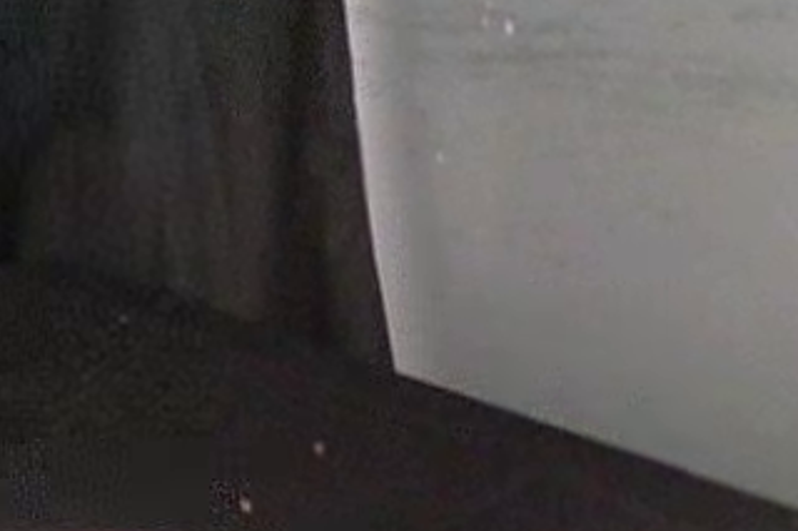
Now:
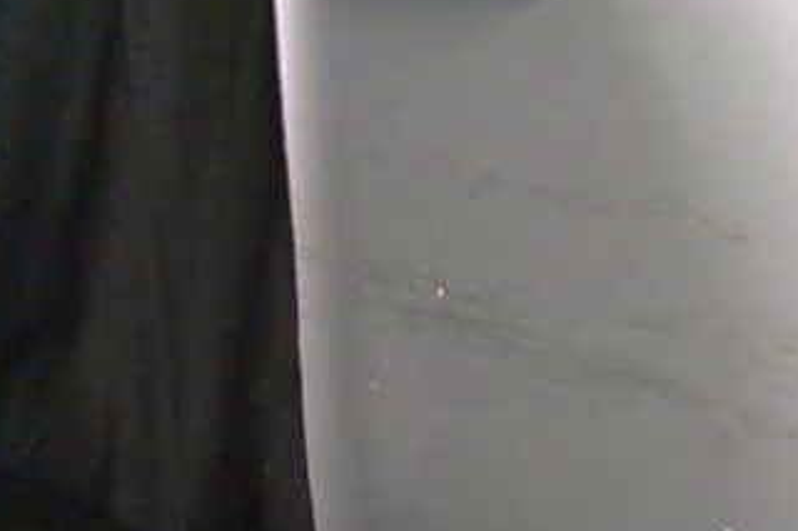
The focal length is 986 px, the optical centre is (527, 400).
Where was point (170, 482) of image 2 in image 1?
[228, 277]
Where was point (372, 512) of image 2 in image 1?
[448, 304]
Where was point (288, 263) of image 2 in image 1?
[336, 9]
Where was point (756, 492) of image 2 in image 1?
out of view
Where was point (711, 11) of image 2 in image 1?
out of view
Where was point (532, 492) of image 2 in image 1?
[625, 246]
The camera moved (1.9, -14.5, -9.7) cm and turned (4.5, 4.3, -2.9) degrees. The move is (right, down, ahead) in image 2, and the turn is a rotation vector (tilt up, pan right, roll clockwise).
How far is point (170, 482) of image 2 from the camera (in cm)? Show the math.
Same point in image 1: (228, 277)
Lens distortion: small
With the camera's turn undone = (228, 277) rotated by (-4.5, -4.3, 2.9) degrees = (153, 336)
Disparity in y = 336 - 482 = -146 px
Pixels from centre = 336 - 400 = -64 px
Depth = (focal length * move down - pixels from centre * move ahead) / disparity = (986 * (-14.5) - (-64) * (-9.7)) / (-146) = (-14297 - 620.8) / (-146) = -14917.8 / (-146) = 102.2 cm
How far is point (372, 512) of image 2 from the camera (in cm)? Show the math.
Same point in image 1: (448, 304)
Lens distortion: small
With the camera's turn undone = (448, 304) rotated by (-4.5, -4.3, 2.9) degrees = (377, 375)
Disparity in y = 375 - 512 = -137 px
Pixels from centre = 375 - 400 = -25 px
Depth = (focal length * move down - pixels from centre * move ahead) / disparity = (986 * (-14.5) - (-25) * (-9.7)) / (-137) = (-14297 - 242.5) / (-137) = -14539.5 / (-137) = 106.1 cm
